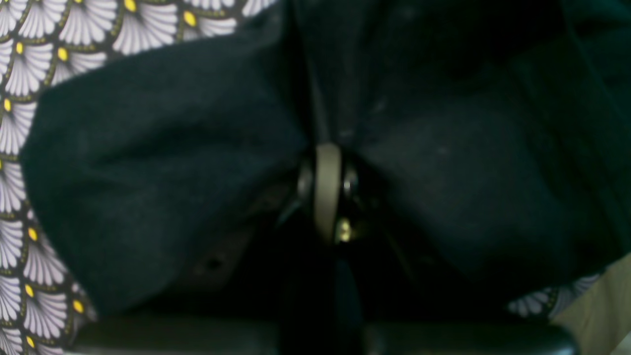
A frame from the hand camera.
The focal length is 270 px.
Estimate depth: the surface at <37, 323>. The depth is 114 mm.
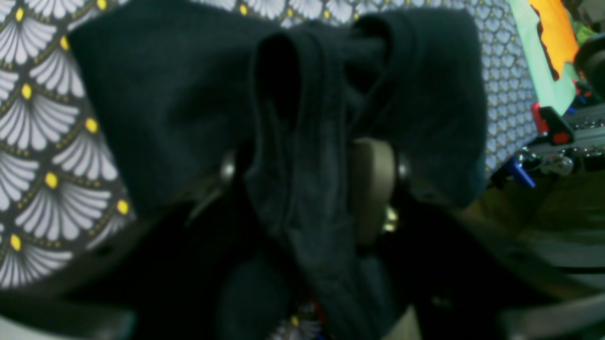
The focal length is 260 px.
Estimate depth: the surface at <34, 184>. The depth is 99 mm.
